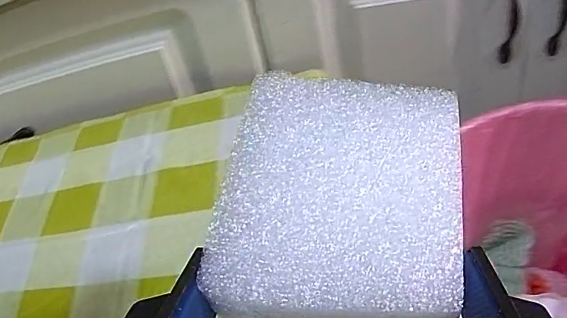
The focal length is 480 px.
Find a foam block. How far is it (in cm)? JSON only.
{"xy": [337, 222], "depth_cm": 11.1}
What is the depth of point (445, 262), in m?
0.103
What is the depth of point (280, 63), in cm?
48.8
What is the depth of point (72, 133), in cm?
46.3
